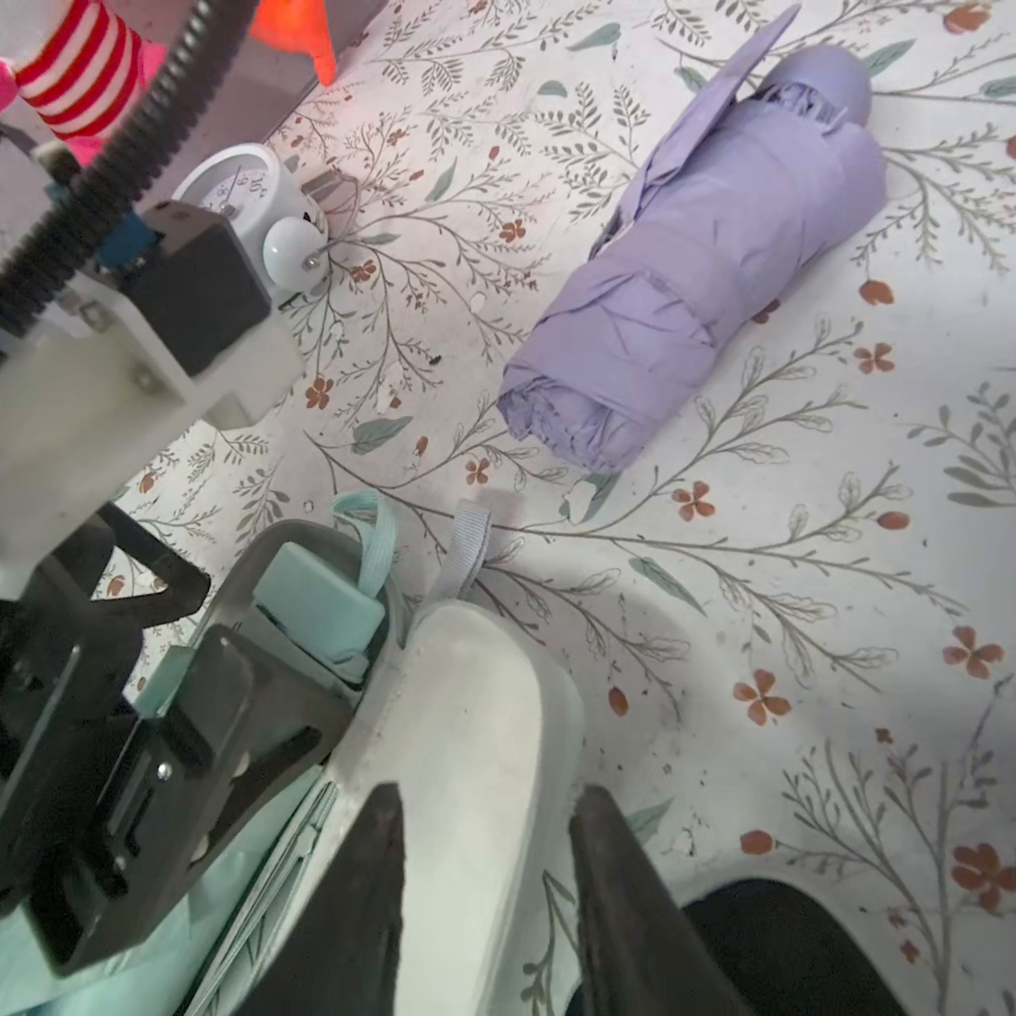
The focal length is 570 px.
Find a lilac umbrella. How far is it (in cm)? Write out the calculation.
Location: (758, 184)
Opposite edges: (626, 190), (755, 313)
Size in the image = sqrt((755 - 626)^2 + (313 - 190)^2) = 178 px
True size ≈ 6.4 cm
Depth = focal length * true size / size in the image = 570 * 6.4 / 178 = 20.5 cm
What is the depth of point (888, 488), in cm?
17.9
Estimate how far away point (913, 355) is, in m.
0.192
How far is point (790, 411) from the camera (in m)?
0.200
